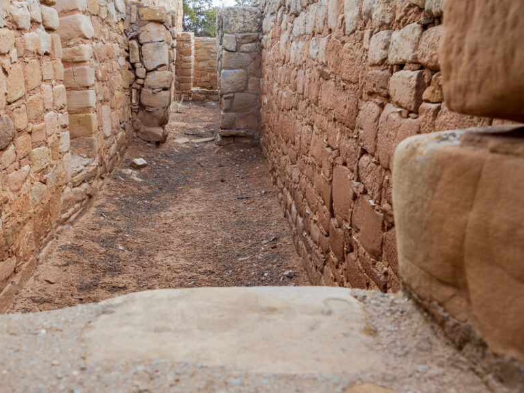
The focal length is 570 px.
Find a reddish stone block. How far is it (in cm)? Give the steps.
Pixel: (368, 226)
Edge pixels: (360, 196), (378, 260)
Span in the image = √((378 - 360)² + (260 - 196)²) = 66 px
Real span ≈ 26.0 cm
Distance from the camera = focal length × real span / span in the image = 570 × 26.0 / 66 = 224.5 cm
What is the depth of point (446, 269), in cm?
132.8
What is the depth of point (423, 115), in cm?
188.1
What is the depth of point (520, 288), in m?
1.185
